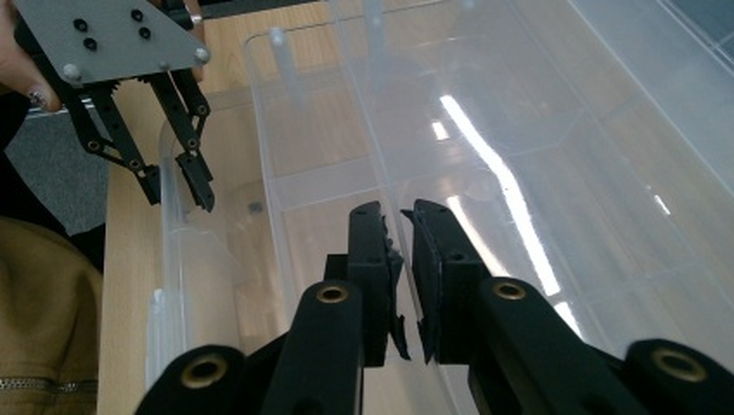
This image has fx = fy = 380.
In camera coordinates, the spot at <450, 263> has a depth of 3in.
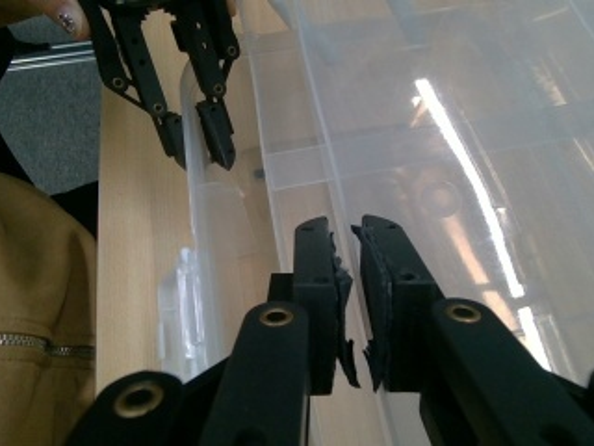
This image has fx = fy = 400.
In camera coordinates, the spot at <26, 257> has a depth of 11in.
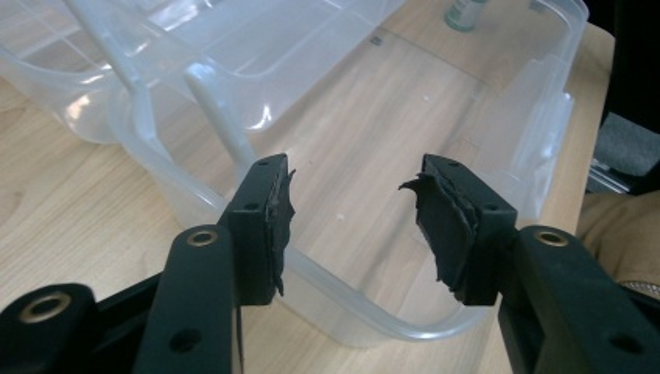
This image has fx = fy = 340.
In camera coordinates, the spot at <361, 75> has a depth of 13in.
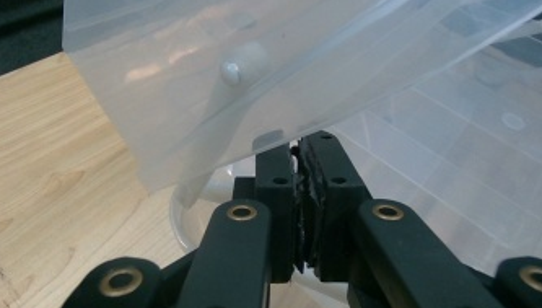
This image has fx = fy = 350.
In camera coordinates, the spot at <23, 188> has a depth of 12in.
